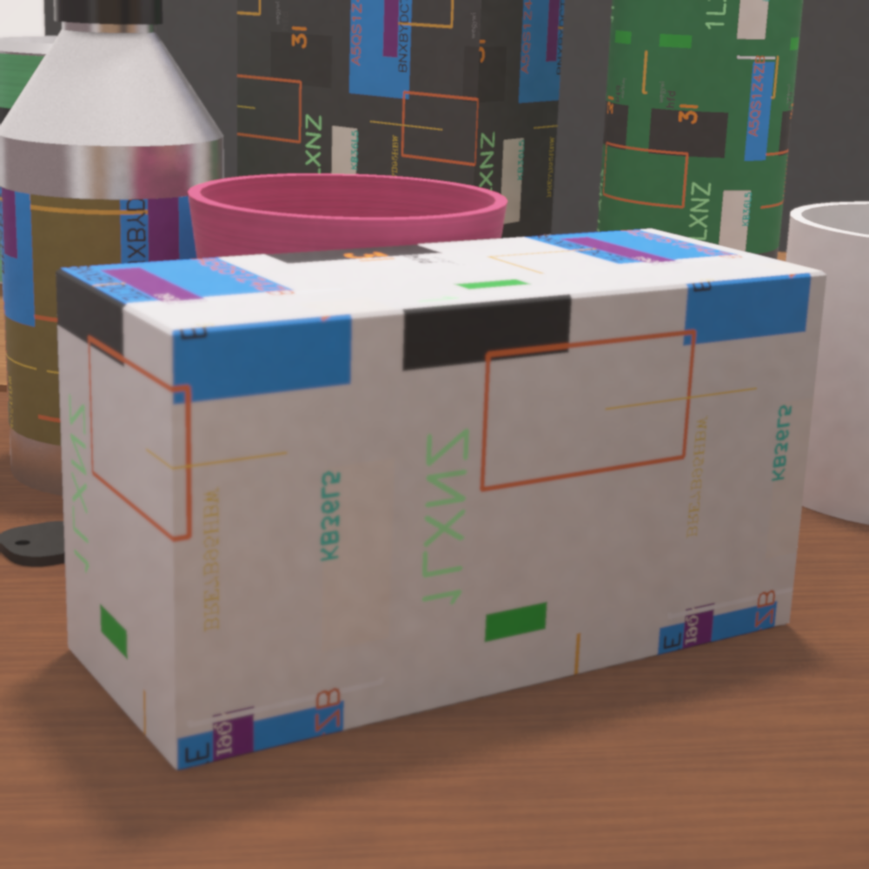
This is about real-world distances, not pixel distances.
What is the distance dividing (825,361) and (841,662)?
0.12 metres

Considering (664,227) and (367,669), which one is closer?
(367,669)

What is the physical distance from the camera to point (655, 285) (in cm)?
33.4

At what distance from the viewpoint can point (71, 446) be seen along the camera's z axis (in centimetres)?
33.4

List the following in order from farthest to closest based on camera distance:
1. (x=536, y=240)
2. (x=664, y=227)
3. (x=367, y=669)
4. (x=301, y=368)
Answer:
(x=664, y=227) > (x=536, y=240) > (x=367, y=669) > (x=301, y=368)

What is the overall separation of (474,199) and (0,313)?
310 mm

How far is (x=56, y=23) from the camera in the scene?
41.48 inches

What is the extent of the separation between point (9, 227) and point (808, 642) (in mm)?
244

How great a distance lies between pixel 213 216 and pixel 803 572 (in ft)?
0.59

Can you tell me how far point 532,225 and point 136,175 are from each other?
0.986 ft

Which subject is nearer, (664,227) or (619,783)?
(619,783)

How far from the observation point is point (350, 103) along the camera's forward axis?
69.4cm

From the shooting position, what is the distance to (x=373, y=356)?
11.84 inches

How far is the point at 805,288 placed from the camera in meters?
0.35

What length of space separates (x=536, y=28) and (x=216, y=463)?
1.418ft

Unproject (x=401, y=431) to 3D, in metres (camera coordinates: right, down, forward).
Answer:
(-0.006, -0.001, 0.309)

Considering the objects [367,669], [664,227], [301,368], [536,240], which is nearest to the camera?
[301,368]

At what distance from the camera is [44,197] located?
16.95 inches

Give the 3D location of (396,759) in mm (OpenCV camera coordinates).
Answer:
(-7, 64, 311)

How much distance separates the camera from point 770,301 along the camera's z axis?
350 mm

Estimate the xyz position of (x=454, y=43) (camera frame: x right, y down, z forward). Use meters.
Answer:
(0.008, -0.162, 0.653)

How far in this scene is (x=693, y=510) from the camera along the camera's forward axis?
35.5 cm
